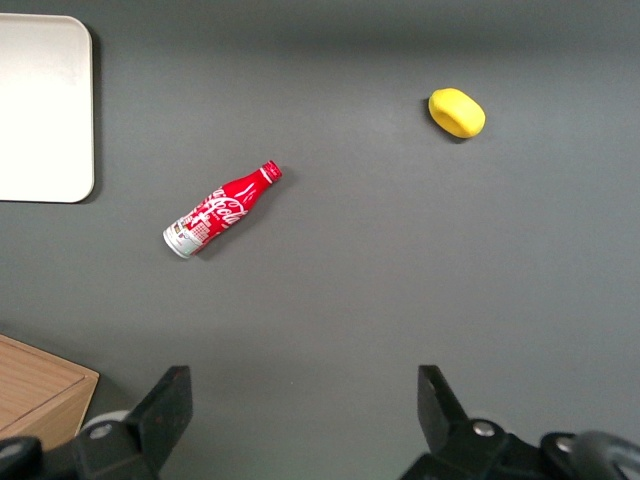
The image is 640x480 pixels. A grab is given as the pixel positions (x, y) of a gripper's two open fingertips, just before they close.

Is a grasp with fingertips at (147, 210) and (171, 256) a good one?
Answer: No

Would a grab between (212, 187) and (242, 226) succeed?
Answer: Yes

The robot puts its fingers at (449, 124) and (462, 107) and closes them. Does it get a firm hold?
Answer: No

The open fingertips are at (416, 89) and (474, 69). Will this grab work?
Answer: No

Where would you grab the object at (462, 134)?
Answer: [[440, 139], [471, 92]]

